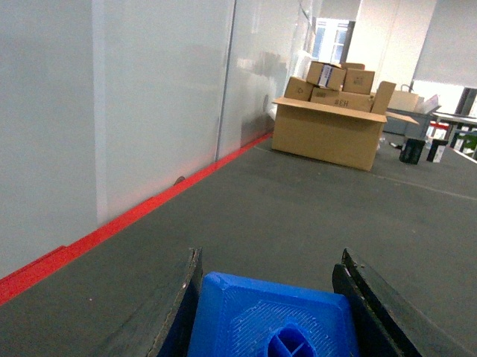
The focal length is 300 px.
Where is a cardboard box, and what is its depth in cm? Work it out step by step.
Position in the image: (358, 81)
Opposite edges: (345, 79), (372, 83)
Apparent size = √((372 - 345)² + (83 - 79)²) = 27 px
Real size ≈ 11.6 cm
Distance = focal length · real size / apparent size = 300 · 11.6 / 27 = 128.9 cm
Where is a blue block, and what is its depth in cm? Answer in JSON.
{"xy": [247, 317], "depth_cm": 6.9}
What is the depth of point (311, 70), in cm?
129.9
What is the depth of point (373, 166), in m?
1.422
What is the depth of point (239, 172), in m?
1.067
